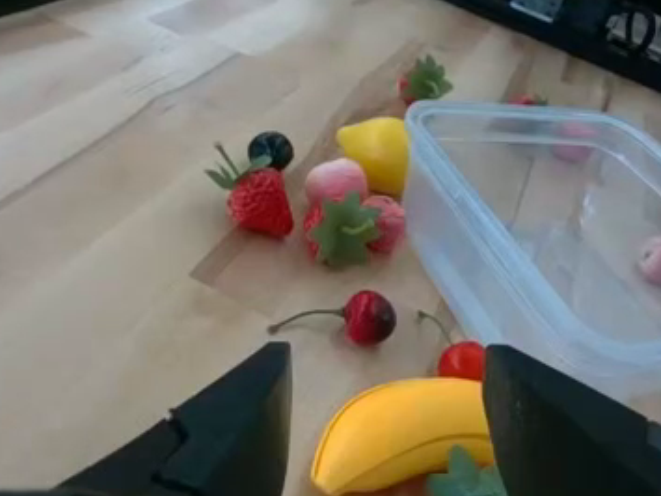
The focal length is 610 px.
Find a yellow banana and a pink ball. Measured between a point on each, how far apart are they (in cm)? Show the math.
Yellow banana: pixel (414, 416), depth ~ 20.6 cm
Pink ball: pixel (336, 179), depth ~ 29.7 cm
Offset across the image ~ 9.7 cm
Depth offset = 29.7 - 20.6 = 9.1 cm
Straight-line distance = sqrt(offset across the image**2 + depth offset**2) = sqrt(9.7**2 + 9.1**2) = 13.3 cm
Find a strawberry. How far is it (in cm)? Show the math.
Location: (257, 202)
Edges: (227, 203), (281, 173)
Apparent size = sqrt((281 - 227)**2 + (203 - 173)**2) = 62 px
Real size ~ 2.8 cm
Depth = focal length * real size / apparent size = 610 * 2.8 / 62 = 27.5 cm
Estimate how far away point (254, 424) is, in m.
0.08
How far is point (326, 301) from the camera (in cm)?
25.3
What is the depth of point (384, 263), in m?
0.28
